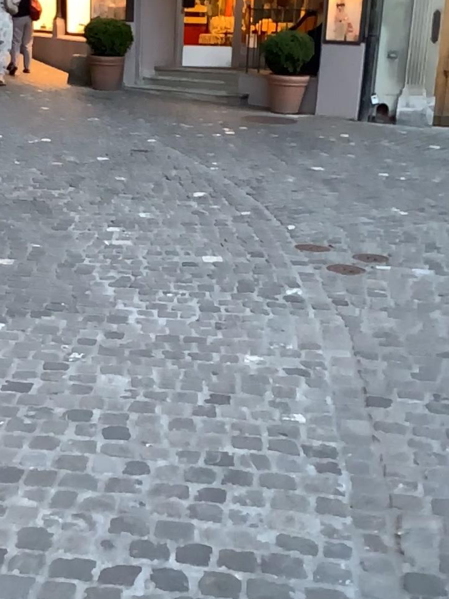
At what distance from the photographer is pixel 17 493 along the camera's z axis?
8.59 ft

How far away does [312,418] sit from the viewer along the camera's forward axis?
10.8ft

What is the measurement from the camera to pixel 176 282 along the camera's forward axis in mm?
4725

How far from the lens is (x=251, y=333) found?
161 inches

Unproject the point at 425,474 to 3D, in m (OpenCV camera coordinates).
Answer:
(0.57, 0.50, 2.94)

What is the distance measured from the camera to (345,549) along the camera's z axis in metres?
2.50

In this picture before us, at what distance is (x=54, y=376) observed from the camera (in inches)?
135

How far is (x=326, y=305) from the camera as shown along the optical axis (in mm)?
4558

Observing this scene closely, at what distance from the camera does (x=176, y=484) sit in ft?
9.02

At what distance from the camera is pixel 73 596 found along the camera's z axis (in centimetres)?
219
